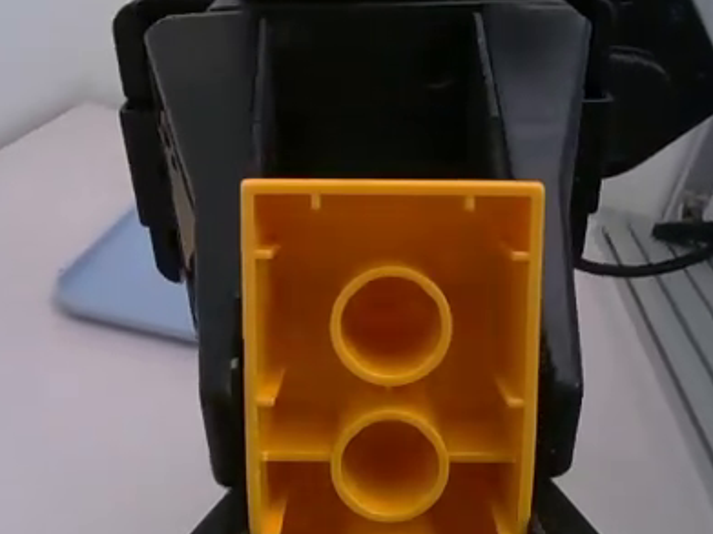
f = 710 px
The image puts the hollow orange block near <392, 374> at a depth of 7.9 cm.
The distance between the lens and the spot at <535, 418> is 8.5 cm.
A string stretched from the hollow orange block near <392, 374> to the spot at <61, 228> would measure 61.2 cm.
